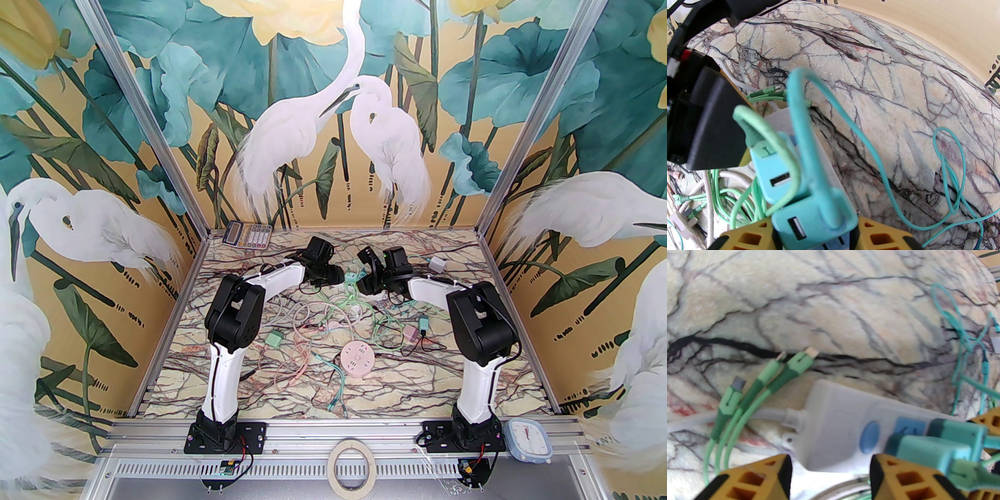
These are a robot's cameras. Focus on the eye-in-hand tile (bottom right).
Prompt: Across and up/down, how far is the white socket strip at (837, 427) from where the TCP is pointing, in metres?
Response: Right: 0.008 metres, up: 0.012 metres.

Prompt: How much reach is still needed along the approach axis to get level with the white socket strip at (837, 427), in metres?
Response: 0.009 metres.

